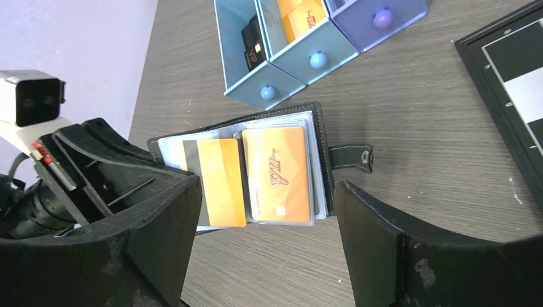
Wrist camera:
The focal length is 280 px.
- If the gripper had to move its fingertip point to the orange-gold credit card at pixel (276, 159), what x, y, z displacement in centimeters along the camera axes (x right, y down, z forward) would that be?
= (0.6, -1.3, 7.8)
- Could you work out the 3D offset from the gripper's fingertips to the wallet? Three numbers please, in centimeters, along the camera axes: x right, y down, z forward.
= (1.5, -3.8, 7.1)
